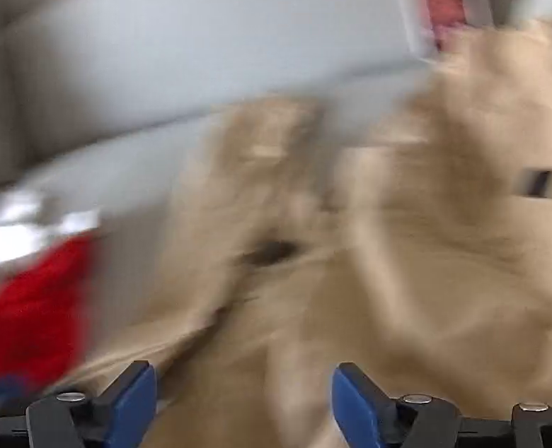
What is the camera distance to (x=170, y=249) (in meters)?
0.536

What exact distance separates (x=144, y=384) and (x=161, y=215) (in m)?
0.494

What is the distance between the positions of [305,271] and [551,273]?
0.194 m

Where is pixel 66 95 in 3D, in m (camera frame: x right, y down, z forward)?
(-0.394, -0.251, 0.917)

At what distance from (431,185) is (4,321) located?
15.70 inches

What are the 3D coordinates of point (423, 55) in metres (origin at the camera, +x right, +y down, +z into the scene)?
(0.188, -0.216, 0.624)

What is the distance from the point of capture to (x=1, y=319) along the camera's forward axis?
1.401ft

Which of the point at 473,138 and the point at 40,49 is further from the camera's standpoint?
the point at 40,49

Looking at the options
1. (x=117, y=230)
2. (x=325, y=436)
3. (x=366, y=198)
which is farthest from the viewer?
(x=117, y=230)

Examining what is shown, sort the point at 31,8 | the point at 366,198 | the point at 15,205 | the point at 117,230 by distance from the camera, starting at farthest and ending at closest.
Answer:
the point at 31,8 > the point at 15,205 > the point at 117,230 > the point at 366,198

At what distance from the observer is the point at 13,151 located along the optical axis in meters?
0.948

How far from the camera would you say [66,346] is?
0.454 meters

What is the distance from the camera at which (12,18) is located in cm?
96.3

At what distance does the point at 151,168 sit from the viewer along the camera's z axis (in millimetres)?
699

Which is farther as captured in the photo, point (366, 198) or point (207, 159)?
point (207, 159)

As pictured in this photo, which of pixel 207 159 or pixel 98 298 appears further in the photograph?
pixel 207 159

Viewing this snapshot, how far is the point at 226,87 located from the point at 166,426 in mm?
558

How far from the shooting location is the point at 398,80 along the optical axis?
0.612 metres

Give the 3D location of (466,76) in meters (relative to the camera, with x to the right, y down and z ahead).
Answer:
(0.202, -0.158, 0.514)

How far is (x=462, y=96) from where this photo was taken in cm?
50.8

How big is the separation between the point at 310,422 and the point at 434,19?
51.7 cm

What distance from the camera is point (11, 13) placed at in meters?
0.970

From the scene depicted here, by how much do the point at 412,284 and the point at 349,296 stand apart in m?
0.047
